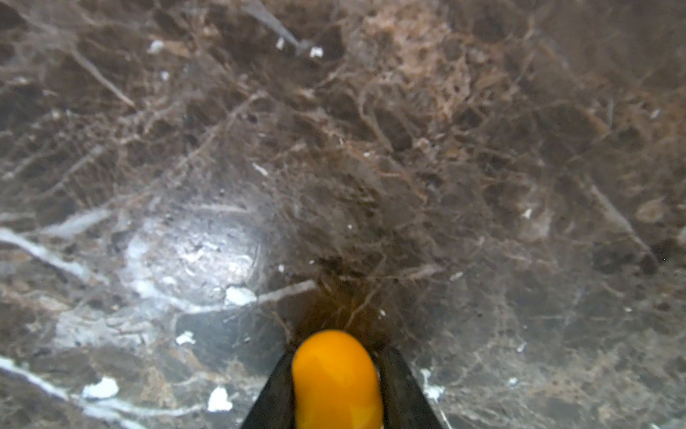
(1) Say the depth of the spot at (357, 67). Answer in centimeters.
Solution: 7.3 cm
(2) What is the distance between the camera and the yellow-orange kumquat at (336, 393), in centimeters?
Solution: 7.7 cm
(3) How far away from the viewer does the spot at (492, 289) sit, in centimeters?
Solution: 9.4 cm
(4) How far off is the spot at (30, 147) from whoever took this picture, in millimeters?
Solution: 75 mm
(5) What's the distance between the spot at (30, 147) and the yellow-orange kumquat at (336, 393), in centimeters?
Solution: 10.2 cm
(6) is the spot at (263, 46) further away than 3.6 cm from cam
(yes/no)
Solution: yes
